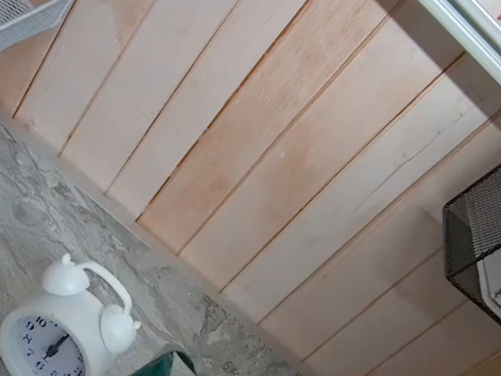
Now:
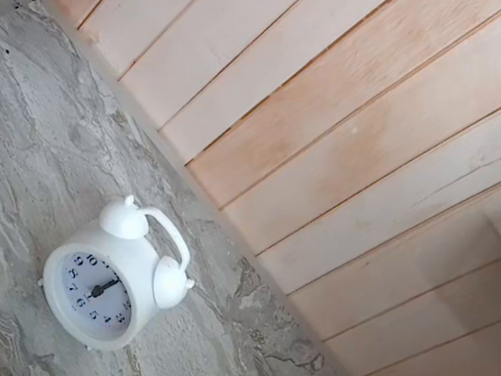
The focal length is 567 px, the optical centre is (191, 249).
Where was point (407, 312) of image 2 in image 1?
[373, 315]
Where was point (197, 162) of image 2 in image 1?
[146, 215]
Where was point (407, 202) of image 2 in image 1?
[346, 210]
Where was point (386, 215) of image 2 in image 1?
[330, 226]
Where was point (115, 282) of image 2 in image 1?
[65, 338]
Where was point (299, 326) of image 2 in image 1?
[274, 350]
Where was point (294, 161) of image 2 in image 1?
[235, 195]
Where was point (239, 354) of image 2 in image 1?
out of view
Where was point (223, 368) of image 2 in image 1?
out of view
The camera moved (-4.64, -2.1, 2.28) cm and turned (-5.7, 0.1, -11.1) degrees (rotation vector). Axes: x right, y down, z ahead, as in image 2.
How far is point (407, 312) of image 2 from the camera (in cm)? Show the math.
Same point in image 1: (373, 315)
Lens distortion: small
With the camera's turn undone = (373, 315) rotated by (5.7, -0.1, 11.1) degrees = (360, 292)
Shift in x = 360 - 407 = -47 px
Pixels from centre = 360 - 191 = 169 px
Depth = (focal length * move right - pixels from centre * move ahead) / shift = (567 * (-4.64) - 169 * 2.28) / (-47) = (-2630.88 - 385.32) / (-47) = -3016.2 / (-47) = 64.2 cm
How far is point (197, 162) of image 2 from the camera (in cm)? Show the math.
Same point in image 1: (146, 215)
Lens distortion: small, but non-square pixels can throw off triangulation
Estimated depth: about 64.9 cm
